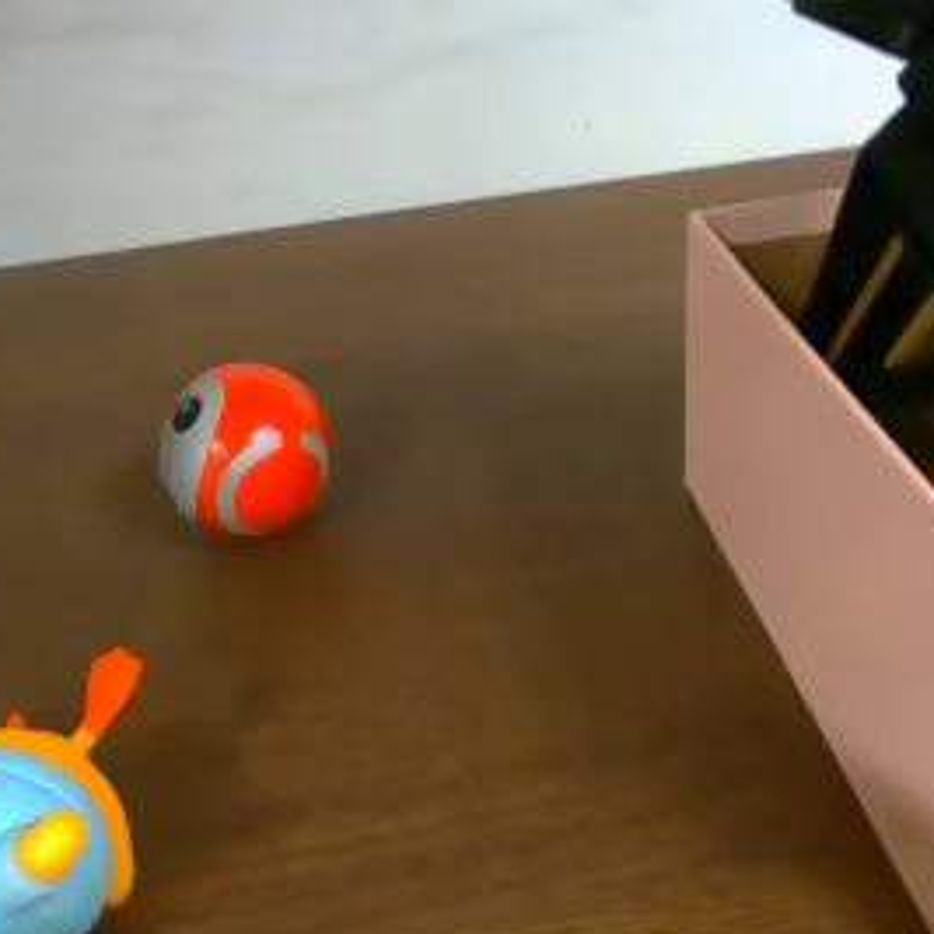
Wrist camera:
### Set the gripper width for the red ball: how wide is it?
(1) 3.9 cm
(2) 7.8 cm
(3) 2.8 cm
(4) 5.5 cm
(4) 5.5 cm

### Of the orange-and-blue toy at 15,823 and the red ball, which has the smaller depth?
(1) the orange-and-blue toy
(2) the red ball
(1) the orange-and-blue toy

